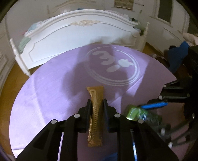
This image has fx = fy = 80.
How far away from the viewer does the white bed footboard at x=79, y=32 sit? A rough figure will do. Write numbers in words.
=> Sixty-five centimetres
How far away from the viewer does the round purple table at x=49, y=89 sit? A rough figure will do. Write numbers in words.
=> Thirteen centimetres
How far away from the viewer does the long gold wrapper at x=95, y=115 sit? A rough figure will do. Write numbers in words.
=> Ten centimetres
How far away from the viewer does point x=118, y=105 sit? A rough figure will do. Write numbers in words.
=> Twelve centimetres
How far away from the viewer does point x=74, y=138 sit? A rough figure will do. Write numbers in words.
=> Five centimetres
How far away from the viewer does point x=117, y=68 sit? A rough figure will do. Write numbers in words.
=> Eighteen centimetres
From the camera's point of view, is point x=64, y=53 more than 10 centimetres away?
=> Yes
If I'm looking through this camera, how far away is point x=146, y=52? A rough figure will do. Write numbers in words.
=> One hundred thirty-four centimetres
